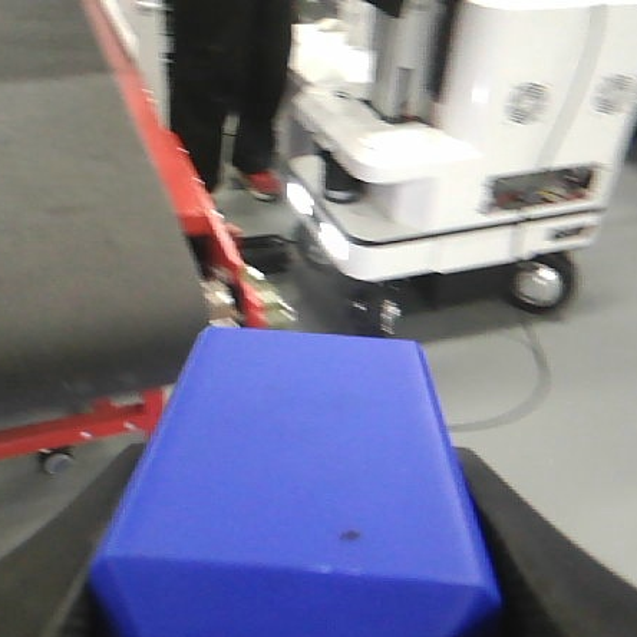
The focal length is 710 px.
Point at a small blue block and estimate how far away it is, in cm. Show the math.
Pixel: (291, 545)
Edges: (119, 508), (472, 508)
Span in the image = 472 - 119 = 353 px
True span ≈ 4.5 cm
Distance from the camera = focal length · true span / span in the image = 710 · 4.5 / 353 = 9.1 cm
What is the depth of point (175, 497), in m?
0.09
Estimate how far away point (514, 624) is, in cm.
7.9
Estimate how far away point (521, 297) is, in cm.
198.6
